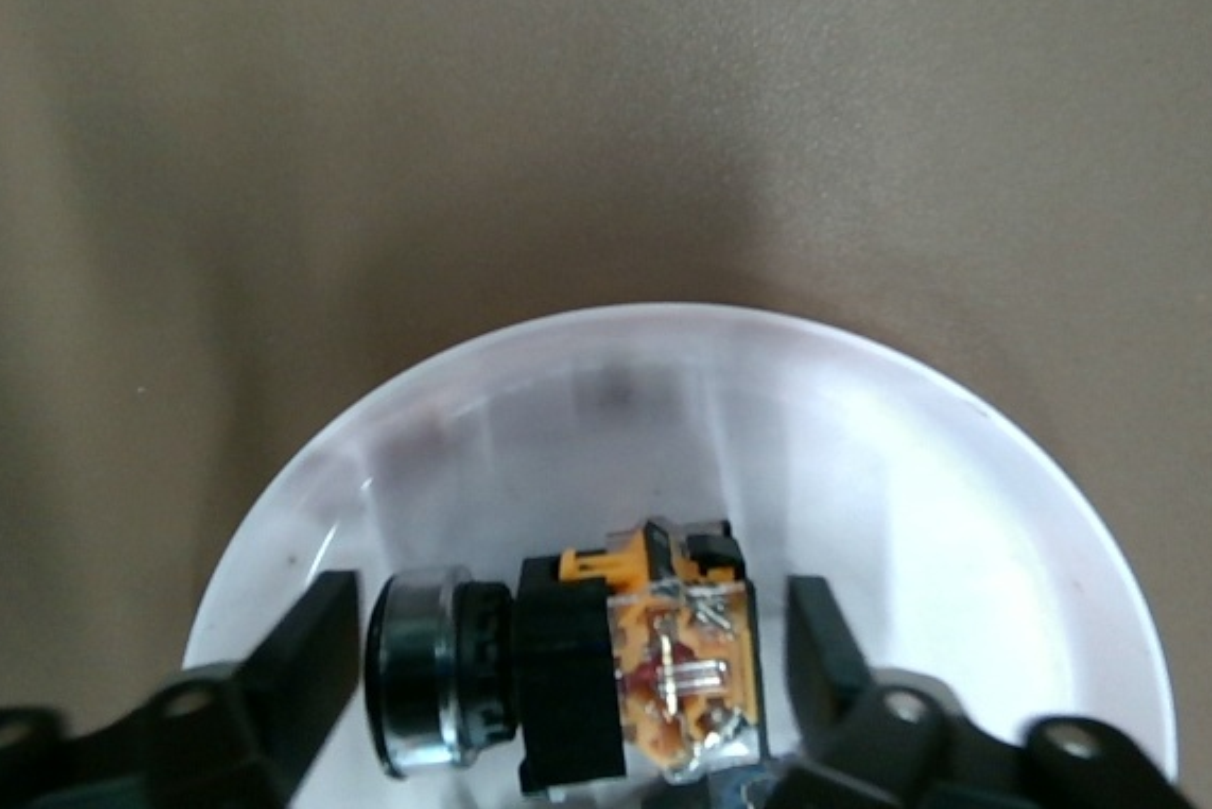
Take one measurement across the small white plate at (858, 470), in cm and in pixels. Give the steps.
Real size ≈ 15.6 cm
Edges: (294, 461), (1136, 585)
Size in pixels = √((1136 − 294)² + (585 − 461)²) = 851 px
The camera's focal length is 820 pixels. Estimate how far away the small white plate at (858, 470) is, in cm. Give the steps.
Distance = focal length × real size ÷ size in pixels = 820 × 15.6 ÷ 851 = 15.0 cm
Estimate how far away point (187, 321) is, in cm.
16.1
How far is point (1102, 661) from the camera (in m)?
0.157
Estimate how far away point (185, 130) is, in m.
0.156
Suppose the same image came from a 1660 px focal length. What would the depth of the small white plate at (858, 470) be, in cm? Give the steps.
Distance = focal length × real size ÷ size in pixels = 1660 × 15.6 ÷ 851 = 30.4 cm
